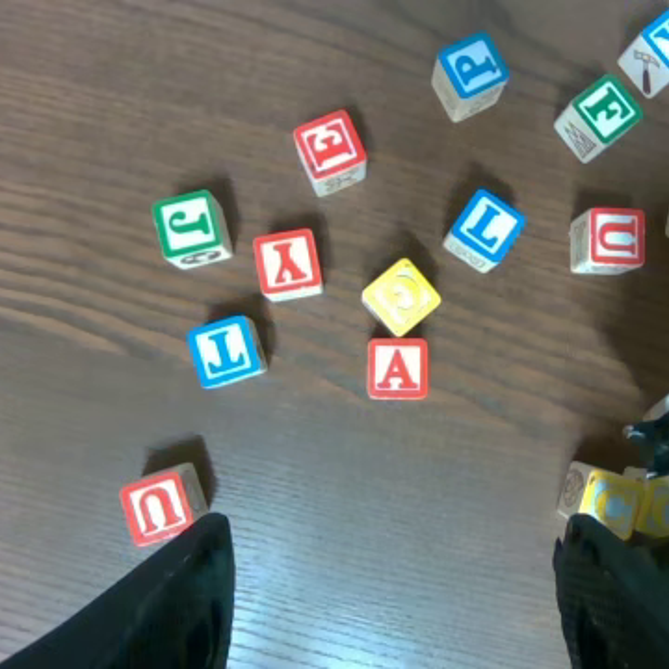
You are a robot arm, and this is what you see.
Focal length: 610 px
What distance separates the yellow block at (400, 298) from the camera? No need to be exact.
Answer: approx. 12 inches
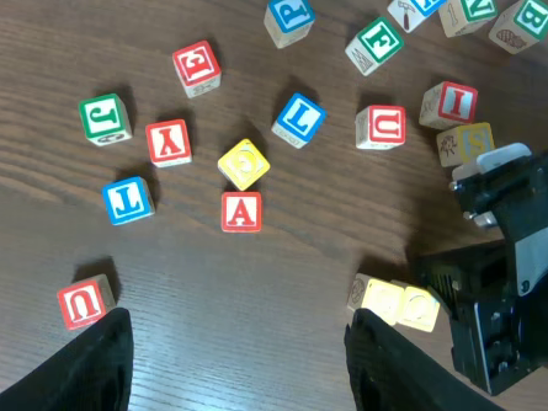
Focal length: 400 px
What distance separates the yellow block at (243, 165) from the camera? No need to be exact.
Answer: approx. 12 inches
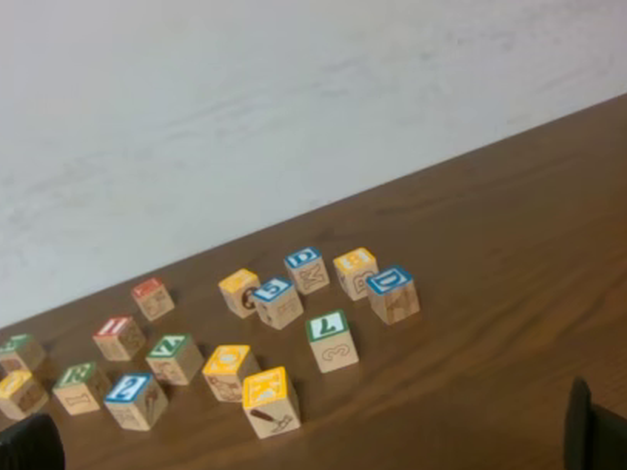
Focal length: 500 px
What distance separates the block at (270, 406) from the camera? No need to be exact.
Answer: approx. 13 inches
